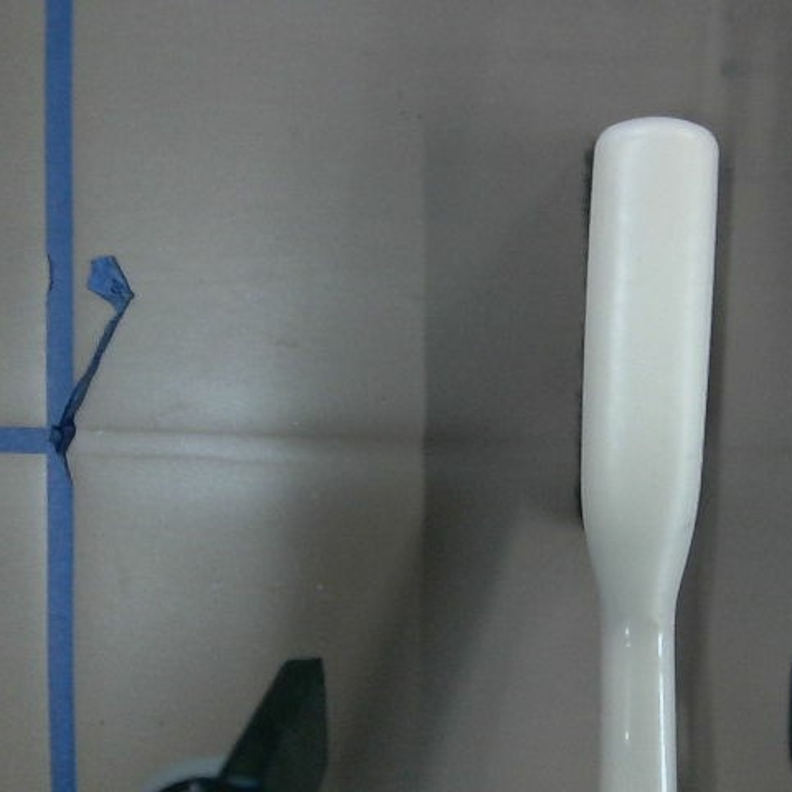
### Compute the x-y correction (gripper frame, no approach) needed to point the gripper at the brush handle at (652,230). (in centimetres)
Right 3.2 centimetres; up 10.0 centimetres.

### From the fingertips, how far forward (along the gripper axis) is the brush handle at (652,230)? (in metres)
0.084 metres.

